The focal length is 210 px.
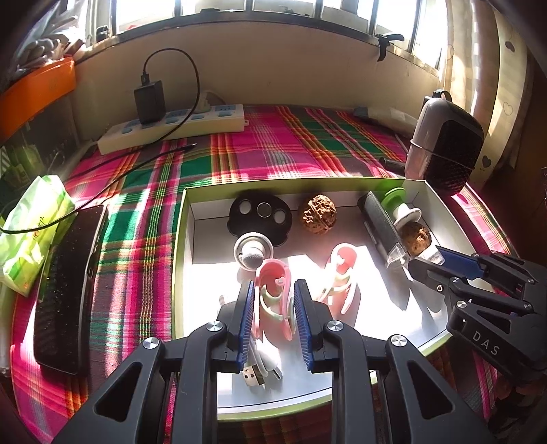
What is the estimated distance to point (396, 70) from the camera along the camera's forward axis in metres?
0.35

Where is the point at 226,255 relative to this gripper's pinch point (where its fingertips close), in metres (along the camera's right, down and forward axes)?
(-0.034, -0.017, 0.019)

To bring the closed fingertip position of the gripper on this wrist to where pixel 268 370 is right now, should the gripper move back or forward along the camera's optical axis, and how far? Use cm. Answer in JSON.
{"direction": "back", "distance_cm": 3.0}

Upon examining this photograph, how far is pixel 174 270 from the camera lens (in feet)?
0.33

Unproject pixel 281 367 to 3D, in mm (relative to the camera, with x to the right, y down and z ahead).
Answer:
(5, 79, 104)

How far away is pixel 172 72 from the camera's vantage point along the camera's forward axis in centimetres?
28.6

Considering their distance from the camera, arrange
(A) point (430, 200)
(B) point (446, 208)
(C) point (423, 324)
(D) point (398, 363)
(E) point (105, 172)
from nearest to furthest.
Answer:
(D) point (398, 363) < (C) point (423, 324) < (B) point (446, 208) < (A) point (430, 200) < (E) point (105, 172)

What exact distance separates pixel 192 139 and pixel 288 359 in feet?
0.98

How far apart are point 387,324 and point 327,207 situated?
9.8 cm

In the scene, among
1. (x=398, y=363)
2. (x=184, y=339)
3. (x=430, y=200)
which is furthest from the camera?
(x=430, y=200)

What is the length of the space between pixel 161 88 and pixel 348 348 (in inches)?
15.29

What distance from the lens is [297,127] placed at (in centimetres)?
32.1

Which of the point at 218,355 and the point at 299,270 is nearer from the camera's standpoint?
the point at 218,355

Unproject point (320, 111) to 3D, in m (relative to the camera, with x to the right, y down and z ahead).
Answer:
(0.103, -0.266, 0.400)

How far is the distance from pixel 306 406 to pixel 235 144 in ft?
0.93

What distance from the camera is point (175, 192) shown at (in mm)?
194

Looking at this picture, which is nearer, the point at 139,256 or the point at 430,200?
the point at 139,256

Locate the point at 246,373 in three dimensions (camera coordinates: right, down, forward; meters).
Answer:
(-0.015, 0.078, 0.097)

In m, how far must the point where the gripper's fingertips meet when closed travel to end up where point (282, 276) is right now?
0.01

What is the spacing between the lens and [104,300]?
0.12 metres

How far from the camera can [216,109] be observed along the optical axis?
0.29 metres

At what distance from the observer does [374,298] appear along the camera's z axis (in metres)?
0.14

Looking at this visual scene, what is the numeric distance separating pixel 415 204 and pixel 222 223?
213mm

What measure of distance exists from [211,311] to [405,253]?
5.60 inches

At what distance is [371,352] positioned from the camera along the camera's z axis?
6.5cm

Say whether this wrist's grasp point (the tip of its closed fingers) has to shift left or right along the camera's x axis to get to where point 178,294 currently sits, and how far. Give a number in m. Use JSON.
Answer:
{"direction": "left", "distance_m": 0.051}

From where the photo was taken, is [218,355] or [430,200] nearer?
[218,355]
